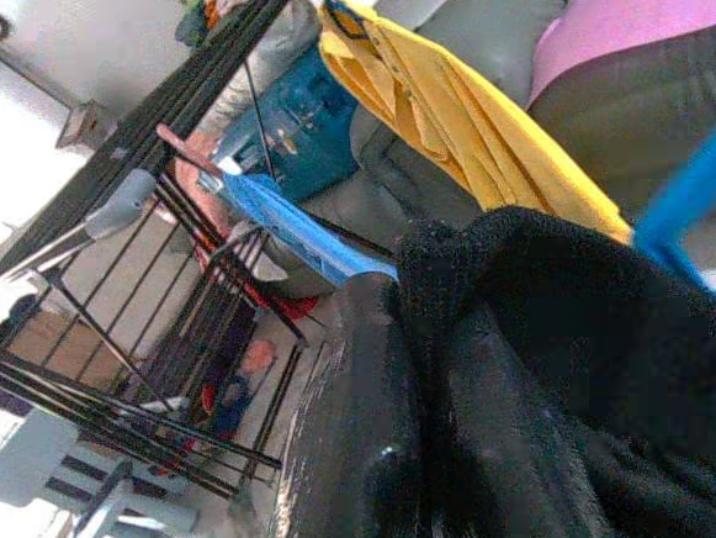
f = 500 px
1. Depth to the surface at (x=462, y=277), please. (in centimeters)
Approximately 7.1 cm.
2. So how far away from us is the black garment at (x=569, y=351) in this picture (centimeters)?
Approximately 10.4 cm.
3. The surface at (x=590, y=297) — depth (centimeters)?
Approximately 9.8 cm.
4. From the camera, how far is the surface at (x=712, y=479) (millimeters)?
Approximately 94 mm.
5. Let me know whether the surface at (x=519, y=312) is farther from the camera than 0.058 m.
Yes.
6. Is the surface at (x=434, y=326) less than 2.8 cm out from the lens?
No.
